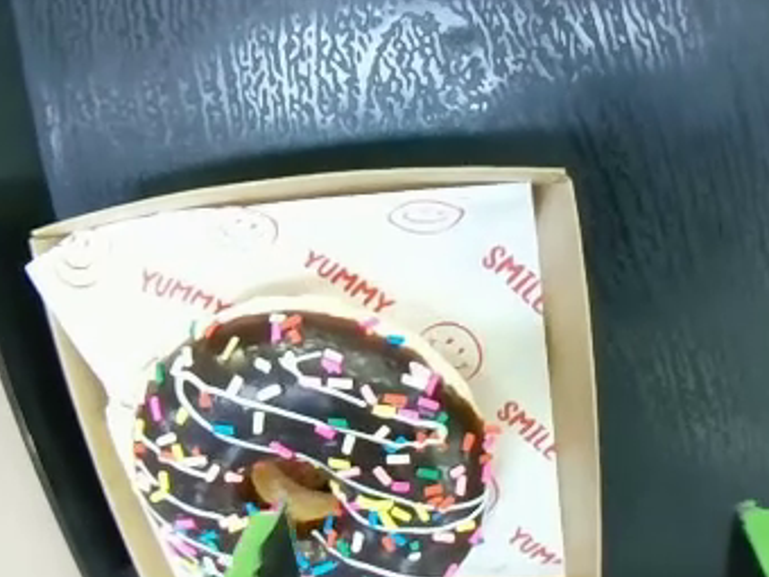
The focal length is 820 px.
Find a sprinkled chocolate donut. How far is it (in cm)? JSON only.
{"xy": [317, 412], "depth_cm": 18.3}
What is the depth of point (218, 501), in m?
0.194
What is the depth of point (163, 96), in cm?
19.7
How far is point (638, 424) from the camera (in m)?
0.225
